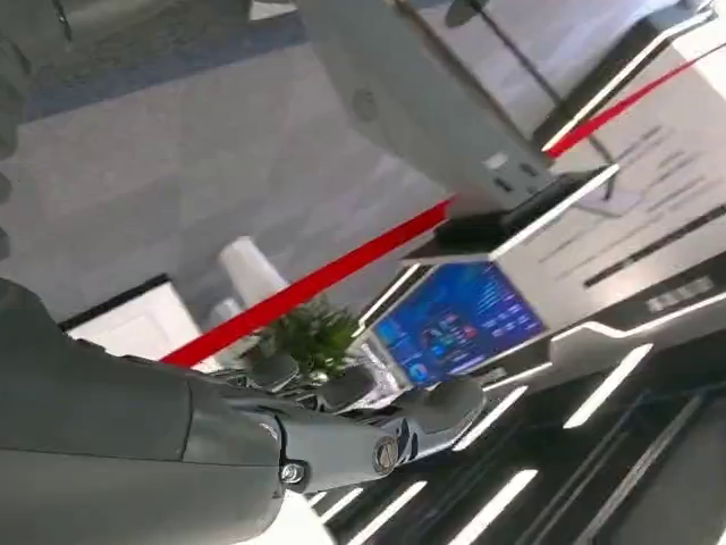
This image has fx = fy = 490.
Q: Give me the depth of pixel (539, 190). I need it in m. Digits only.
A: 1.20
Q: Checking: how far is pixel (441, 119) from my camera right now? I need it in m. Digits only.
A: 1.23
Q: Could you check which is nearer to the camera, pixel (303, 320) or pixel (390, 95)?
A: pixel (390, 95)
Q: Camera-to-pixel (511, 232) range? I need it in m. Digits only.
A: 1.08
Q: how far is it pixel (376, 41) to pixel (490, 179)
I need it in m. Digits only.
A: 0.48
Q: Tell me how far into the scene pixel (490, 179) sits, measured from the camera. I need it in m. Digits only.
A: 1.18
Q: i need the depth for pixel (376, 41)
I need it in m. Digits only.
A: 1.29
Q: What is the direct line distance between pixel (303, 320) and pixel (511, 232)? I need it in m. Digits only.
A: 2.01
